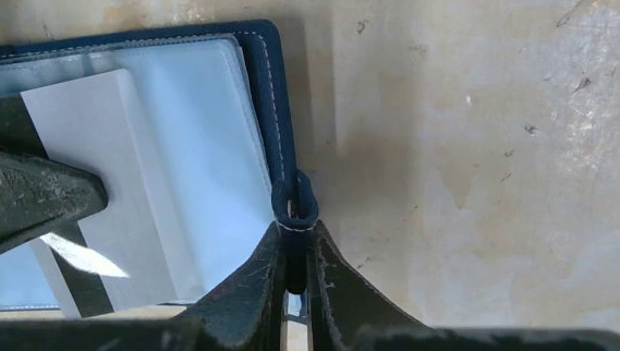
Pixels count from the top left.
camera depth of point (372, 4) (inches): 5
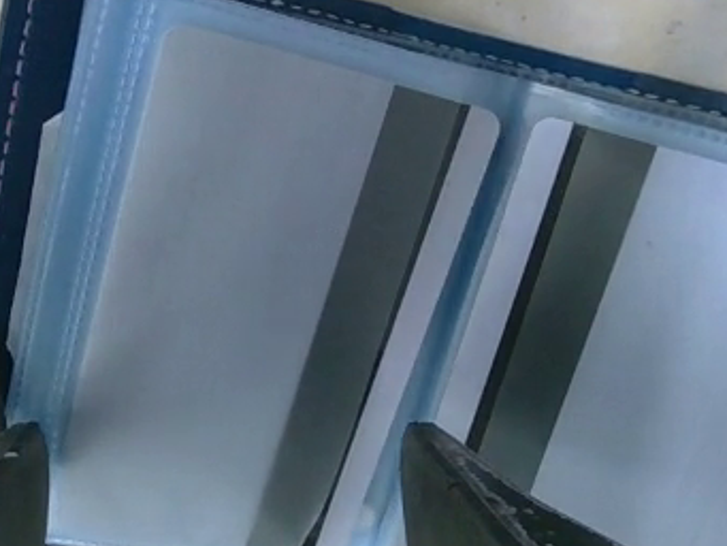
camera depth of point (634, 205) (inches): 6
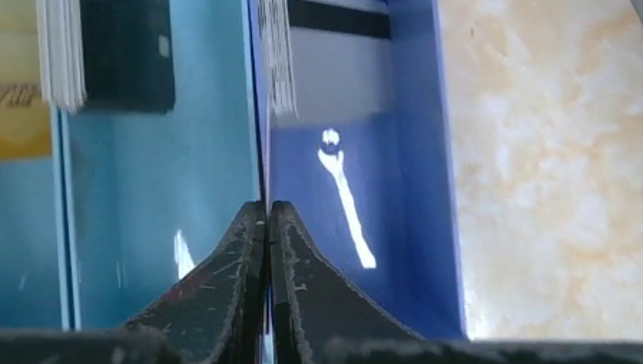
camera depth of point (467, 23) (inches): 13
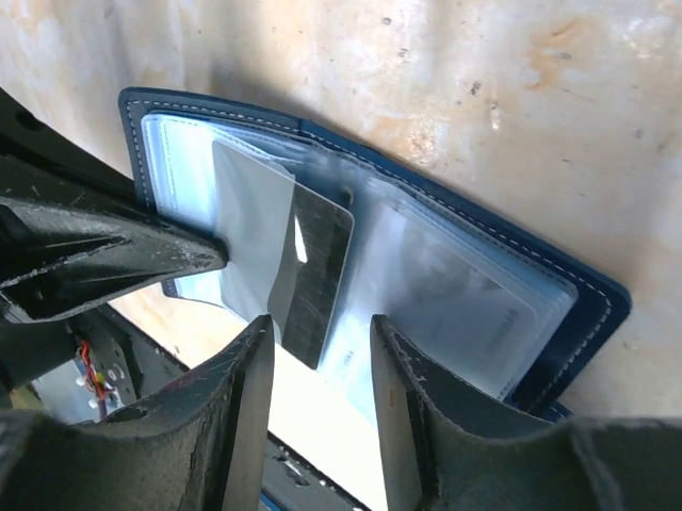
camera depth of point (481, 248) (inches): 5
